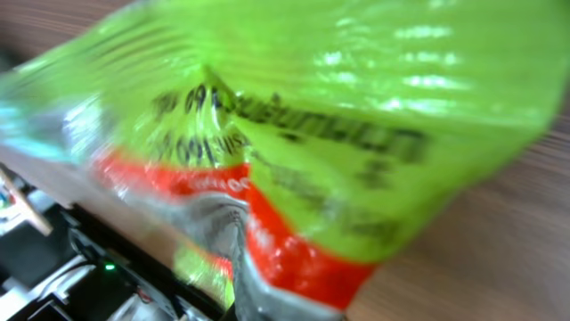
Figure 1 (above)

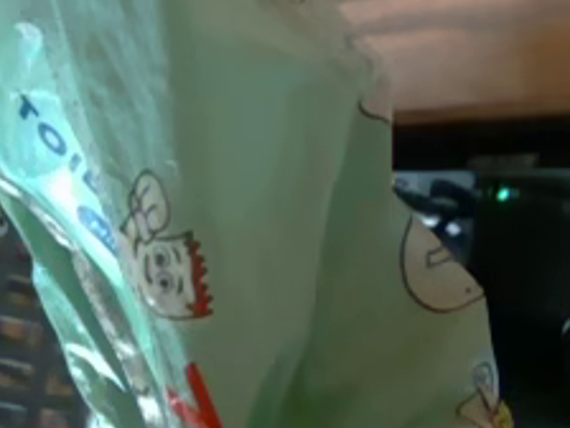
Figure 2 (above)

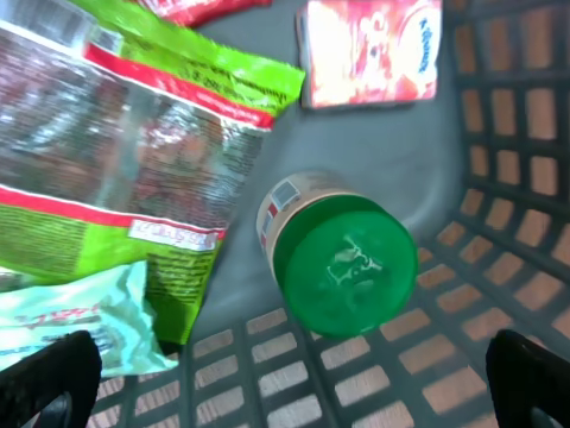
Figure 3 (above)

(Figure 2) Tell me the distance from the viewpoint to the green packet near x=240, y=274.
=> Around 71 mm
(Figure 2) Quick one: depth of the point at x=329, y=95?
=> Around 77 mm
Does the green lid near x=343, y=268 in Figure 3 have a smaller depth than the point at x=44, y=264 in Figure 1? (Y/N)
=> Y
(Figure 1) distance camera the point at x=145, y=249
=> Around 368 mm
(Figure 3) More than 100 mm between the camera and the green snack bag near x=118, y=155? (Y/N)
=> Y
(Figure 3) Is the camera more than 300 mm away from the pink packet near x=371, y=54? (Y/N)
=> N
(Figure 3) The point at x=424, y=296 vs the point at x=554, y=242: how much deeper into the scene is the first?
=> Around 32 mm
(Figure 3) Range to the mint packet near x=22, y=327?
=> Around 206 mm
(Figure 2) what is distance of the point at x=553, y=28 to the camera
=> Around 285 mm
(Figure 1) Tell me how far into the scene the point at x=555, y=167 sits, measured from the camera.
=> Around 85 mm
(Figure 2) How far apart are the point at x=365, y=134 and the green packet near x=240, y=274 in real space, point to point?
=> Around 21 mm
